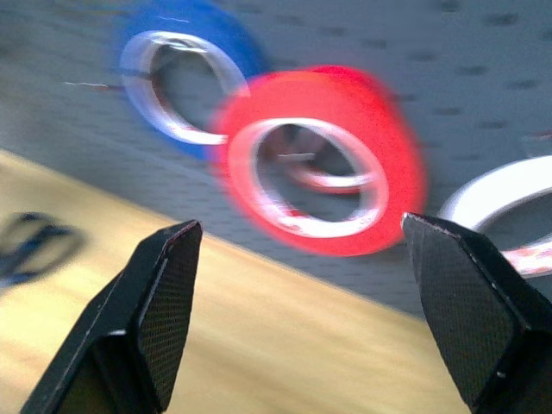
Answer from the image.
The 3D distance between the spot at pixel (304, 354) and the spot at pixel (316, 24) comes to 28 cm.
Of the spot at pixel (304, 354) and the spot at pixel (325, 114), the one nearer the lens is the spot at pixel (325, 114).
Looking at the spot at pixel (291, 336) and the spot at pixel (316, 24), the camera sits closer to the spot at pixel (316, 24).
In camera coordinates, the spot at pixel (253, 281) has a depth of 37 cm.
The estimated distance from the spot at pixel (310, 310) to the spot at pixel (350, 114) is 24 cm.
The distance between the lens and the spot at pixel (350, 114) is 17 cm.
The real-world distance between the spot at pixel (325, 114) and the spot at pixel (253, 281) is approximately 24 cm.
